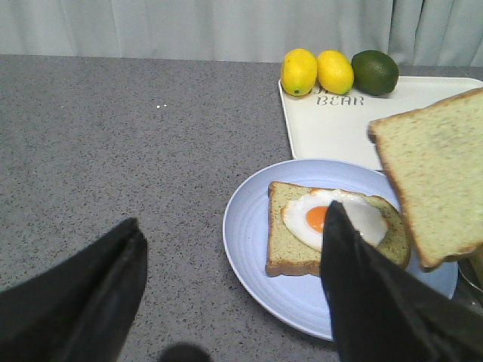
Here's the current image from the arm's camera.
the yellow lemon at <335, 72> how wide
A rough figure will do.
2 in.
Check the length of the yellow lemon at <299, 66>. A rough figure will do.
3 in.
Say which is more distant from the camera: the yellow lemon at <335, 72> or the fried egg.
The yellow lemon.
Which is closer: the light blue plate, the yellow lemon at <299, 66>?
The light blue plate.
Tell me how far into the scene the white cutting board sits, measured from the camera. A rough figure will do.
23 in.
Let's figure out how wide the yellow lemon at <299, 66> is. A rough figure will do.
2 in.
